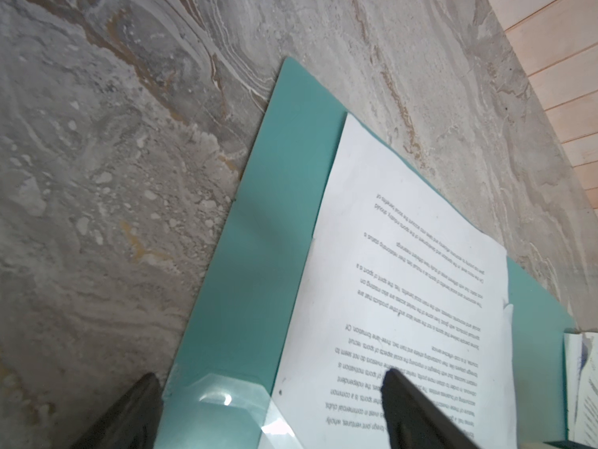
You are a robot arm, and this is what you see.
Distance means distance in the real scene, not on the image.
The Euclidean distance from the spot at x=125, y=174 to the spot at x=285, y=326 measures 9.2 centimeters.
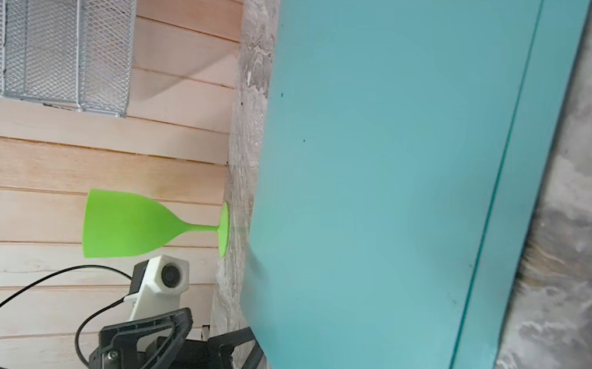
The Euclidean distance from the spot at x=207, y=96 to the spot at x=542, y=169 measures 60.8 centimeters.
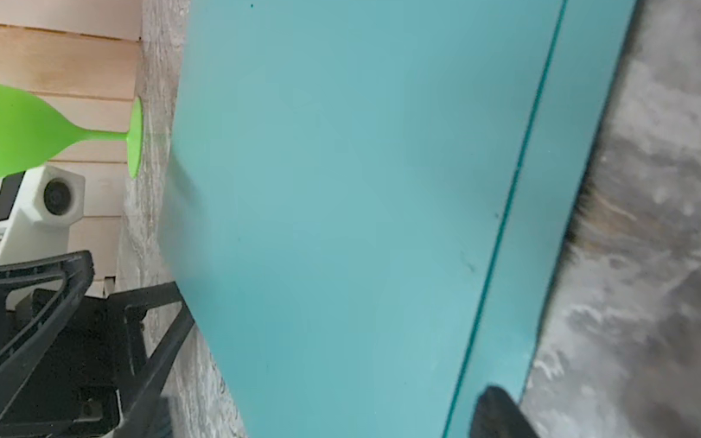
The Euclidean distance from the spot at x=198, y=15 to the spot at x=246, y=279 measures 13.7 centimeters.
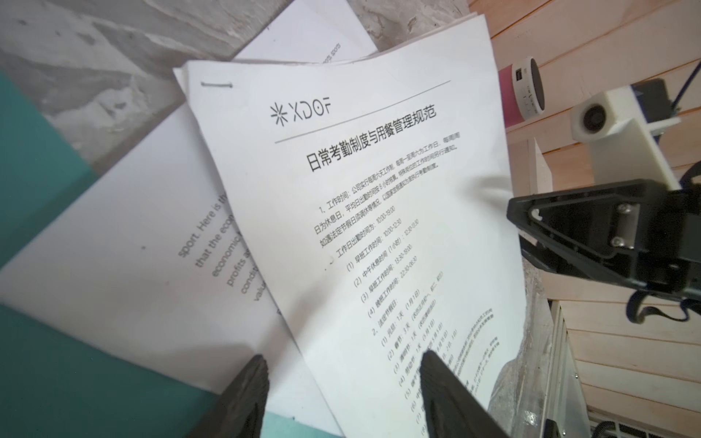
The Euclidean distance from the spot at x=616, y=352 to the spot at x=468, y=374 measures 50.2 centimeters.
